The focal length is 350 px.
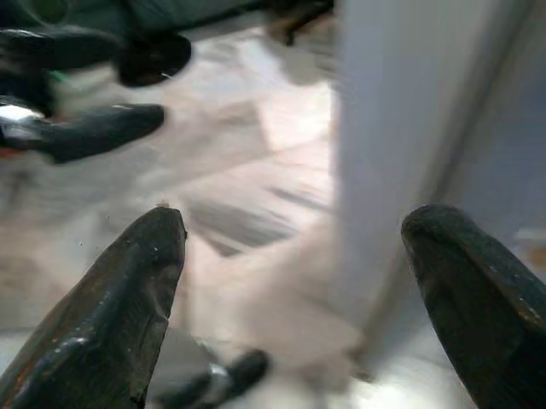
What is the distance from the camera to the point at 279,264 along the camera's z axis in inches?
35.10

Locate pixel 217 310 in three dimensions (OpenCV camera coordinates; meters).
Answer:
(-0.134, 0.272, 0.852)

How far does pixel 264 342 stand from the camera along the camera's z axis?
809 mm

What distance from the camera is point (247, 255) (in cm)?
91.8

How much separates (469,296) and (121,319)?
0.068 metres

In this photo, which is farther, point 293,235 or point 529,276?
point 293,235

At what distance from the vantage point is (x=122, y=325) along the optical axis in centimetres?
6.2

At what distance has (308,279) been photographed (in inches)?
33.96

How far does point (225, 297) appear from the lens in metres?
0.866

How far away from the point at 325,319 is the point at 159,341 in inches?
31.42

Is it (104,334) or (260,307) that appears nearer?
(104,334)

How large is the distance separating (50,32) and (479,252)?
0.897 feet

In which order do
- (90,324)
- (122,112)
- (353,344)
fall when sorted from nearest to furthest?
(90,324) → (122,112) → (353,344)

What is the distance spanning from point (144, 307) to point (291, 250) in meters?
0.849

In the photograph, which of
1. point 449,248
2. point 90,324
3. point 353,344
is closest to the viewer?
point 90,324

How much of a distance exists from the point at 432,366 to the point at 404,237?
0.778 m

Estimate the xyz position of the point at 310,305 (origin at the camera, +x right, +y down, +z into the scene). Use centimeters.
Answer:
(9.5, 25.4, 83.4)

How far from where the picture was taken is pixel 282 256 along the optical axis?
0.901 meters

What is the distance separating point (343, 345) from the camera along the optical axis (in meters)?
0.791

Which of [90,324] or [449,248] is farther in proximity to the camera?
[449,248]

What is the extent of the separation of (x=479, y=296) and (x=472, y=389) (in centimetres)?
2.1

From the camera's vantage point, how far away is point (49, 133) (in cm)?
19.0

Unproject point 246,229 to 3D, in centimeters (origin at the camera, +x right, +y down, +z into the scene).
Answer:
(-6.9, 8.2, 96.5)
